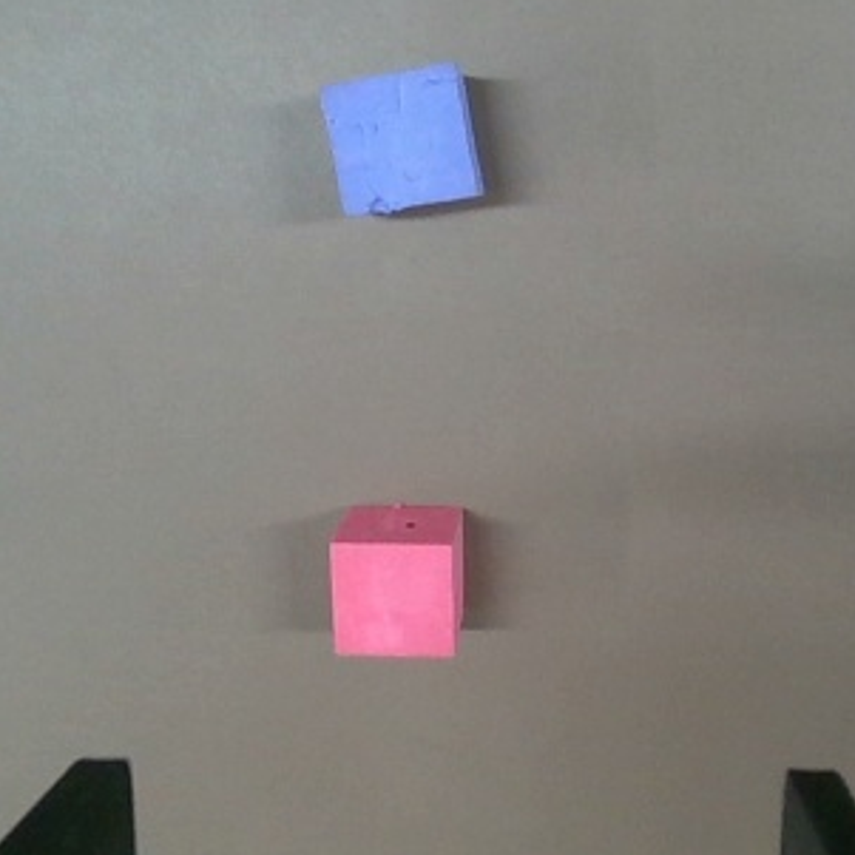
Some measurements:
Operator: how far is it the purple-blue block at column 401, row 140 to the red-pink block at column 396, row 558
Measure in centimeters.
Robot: It's about 19.7 cm.
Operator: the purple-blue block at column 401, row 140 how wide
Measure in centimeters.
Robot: 6.2 cm or so.
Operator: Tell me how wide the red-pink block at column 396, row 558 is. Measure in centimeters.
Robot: I'd put it at 6.3 cm.
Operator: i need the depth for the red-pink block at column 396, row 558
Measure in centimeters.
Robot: Estimated at 53.5 cm.
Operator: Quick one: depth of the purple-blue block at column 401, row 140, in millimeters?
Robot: Looks like 491 mm.
